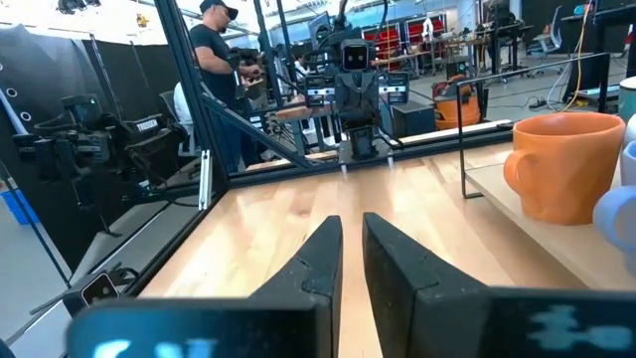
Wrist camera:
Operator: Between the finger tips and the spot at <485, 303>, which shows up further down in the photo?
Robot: The spot at <485, 303>
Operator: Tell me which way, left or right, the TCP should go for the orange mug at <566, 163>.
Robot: Right
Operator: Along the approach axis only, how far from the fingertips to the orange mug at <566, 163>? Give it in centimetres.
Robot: About 18.4cm
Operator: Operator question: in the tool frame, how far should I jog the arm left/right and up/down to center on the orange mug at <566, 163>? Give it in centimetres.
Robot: 21.7cm to the right / 3.3cm down
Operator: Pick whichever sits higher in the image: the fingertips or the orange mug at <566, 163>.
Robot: The orange mug at <566, 163>
